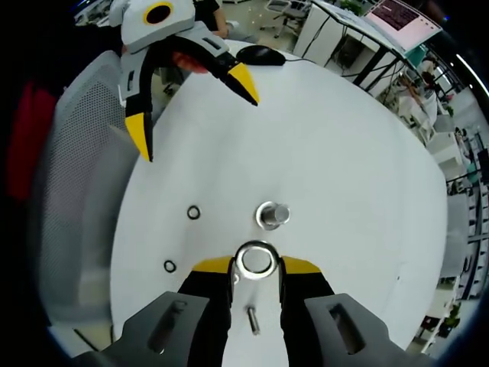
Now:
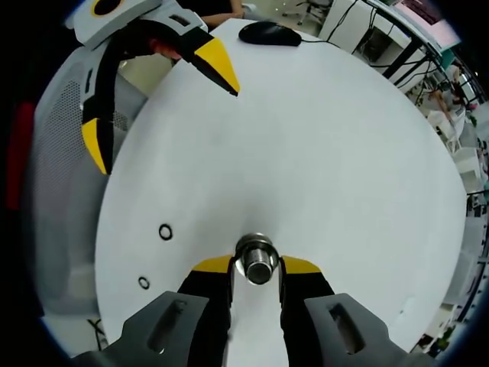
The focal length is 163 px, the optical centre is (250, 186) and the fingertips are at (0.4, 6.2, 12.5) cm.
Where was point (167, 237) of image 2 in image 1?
[195, 217]
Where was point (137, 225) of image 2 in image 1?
[165, 211]
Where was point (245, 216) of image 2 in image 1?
[254, 208]
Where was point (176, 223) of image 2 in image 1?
[202, 204]
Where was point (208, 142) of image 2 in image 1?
[224, 141]
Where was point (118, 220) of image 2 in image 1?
[143, 209]
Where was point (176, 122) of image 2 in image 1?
[197, 125]
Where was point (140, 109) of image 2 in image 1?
[161, 113]
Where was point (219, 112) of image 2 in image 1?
[232, 118]
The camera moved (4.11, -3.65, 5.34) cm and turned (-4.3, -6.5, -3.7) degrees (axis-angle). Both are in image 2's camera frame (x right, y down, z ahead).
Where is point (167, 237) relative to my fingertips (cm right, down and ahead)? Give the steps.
In image 1: (195, 217)
Lens distortion: too large to triangulate
Depth ≈ 15.6 cm
Right of the camera ≈ -9.1 cm
Down from the camera ≈ 5.6 cm
From the fingertips = (right, down, depth) - fingertips = (-9.1, 5.6, 15.6) - (0.4, 6.2, 12.5) = (-9.5, -0.6, 3.1) cm
Between the fingers? no
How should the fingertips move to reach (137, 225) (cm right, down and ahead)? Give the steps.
In image 1: (165, 211)
Lens distortion: too large to triangulate
Depth ≈ 15.6 cm
Right of the camera ≈ -13.4 cm
Down from the camera ≈ 4.6 cm
From the fingertips = (right, down, depth) - fingertips = (-13.4, 4.6, 15.6) - (0.4, 6.2, 12.5) = (-13.8, -1.6, 3.1) cm
Between the fingers? no
